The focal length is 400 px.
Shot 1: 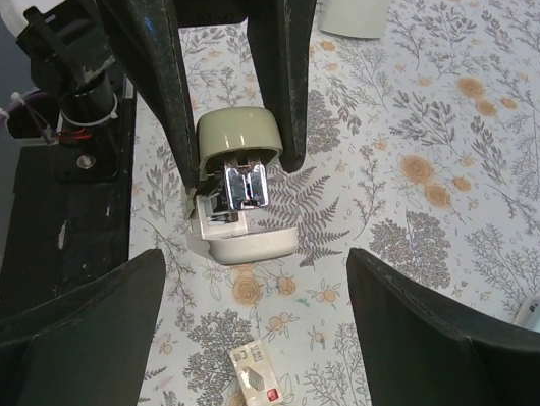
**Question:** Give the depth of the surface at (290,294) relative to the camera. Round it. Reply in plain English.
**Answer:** Approximately 40 cm.

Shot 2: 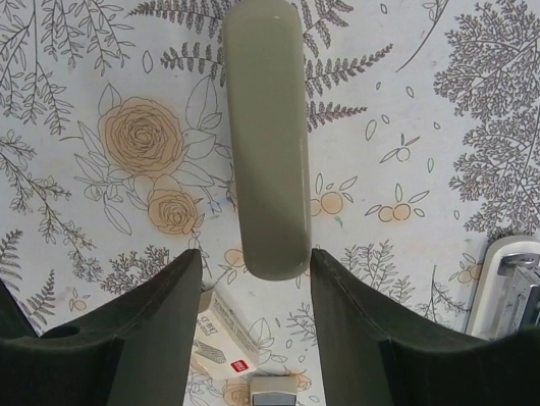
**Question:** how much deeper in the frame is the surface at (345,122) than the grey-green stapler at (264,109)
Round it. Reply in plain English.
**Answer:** Depth difference is 5 cm.

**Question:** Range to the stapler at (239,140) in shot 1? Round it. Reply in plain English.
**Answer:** 12 cm.

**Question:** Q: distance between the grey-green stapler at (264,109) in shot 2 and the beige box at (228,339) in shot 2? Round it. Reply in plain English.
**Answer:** roughly 14 cm

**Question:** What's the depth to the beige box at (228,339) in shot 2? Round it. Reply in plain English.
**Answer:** It's roughly 22 cm from the lens.

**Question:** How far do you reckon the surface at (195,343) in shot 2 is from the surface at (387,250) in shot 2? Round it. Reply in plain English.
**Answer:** Around 12 cm, point to point.

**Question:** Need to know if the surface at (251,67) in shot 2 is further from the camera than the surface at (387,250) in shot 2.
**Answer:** No

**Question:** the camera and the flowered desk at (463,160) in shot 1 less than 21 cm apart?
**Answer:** No

